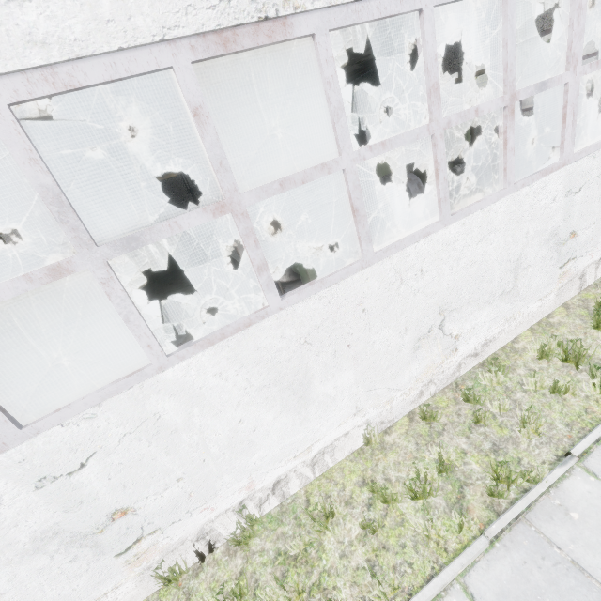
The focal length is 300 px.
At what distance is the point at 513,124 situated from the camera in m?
4.07

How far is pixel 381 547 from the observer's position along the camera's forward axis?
347 cm

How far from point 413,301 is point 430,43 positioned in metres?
2.95

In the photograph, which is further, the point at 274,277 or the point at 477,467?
the point at 274,277

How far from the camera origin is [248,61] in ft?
31.1

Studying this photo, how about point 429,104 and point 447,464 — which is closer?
point 429,104

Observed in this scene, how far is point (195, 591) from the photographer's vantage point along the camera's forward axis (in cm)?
365

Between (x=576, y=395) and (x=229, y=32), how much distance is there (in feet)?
19.7

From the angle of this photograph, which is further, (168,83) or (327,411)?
(168,83)

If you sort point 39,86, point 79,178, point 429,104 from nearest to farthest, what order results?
point 39,86
point 429,104
point 79,178

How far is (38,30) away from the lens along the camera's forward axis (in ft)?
6.52

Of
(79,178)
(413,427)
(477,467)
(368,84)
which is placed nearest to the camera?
(477,467)

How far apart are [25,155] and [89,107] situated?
8988mm

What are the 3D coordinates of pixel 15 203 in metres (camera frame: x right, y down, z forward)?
(-14.85, -5.06, 15.66)

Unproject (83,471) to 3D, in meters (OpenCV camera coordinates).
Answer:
(-2.14, 1.69, 2.96)

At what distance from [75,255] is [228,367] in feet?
5.70

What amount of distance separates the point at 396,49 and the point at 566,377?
1757cm

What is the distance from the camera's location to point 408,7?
3010 mm

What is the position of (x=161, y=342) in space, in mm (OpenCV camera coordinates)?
(-4563, 1377, 9898)

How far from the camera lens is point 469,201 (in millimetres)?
12883

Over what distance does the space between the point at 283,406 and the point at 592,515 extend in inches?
137

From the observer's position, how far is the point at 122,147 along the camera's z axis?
1605 cm

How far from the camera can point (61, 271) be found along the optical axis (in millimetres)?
2445
